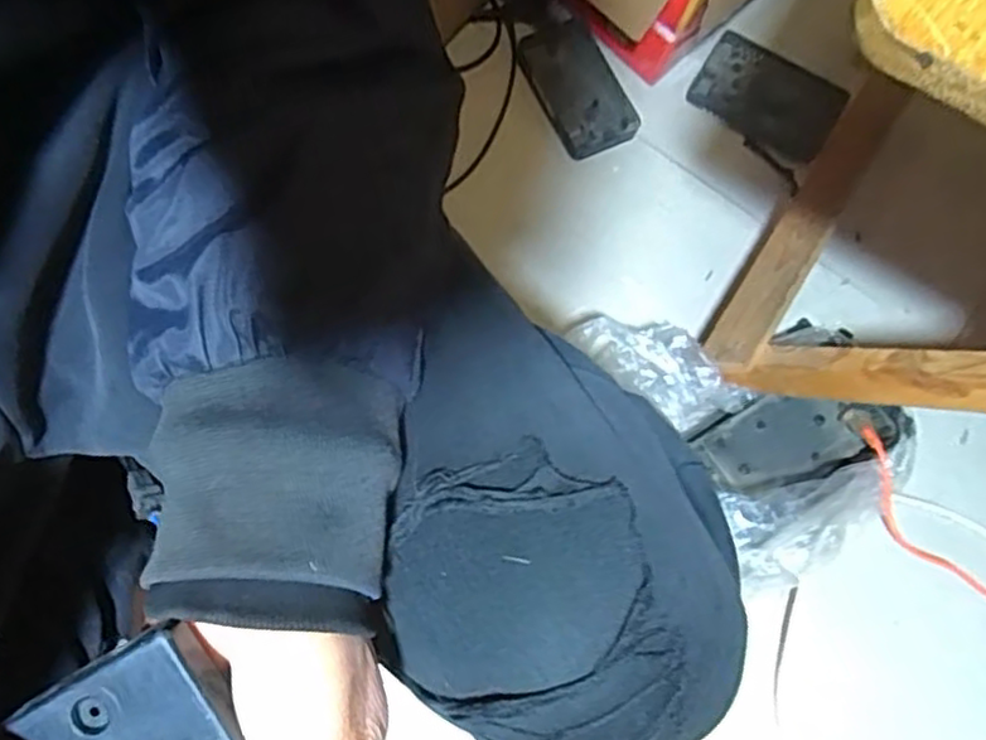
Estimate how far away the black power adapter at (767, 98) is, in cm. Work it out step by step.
Opposite edges: (701, 66), (829, 134)
Actual size ≈ 16.2 cm
Apparent size = √((829 − 701)² + (134 − 66)²) = 145 px
Focal length ≈ 810 px
Depth = focal length × actual size / apparent size = 810 × 16.2 / 145 = 90.5 cm
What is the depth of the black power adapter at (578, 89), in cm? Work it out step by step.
Opposite edges: (541, 21), (613, 149)
Actual size ≈ 16.3 cm
Apparent size = √((613 − 541)² + (149 − 21)²) = 147 px
Depth = focal length × actual size / apparent size = 810 × 16.3 / 147 = 89.8 cm
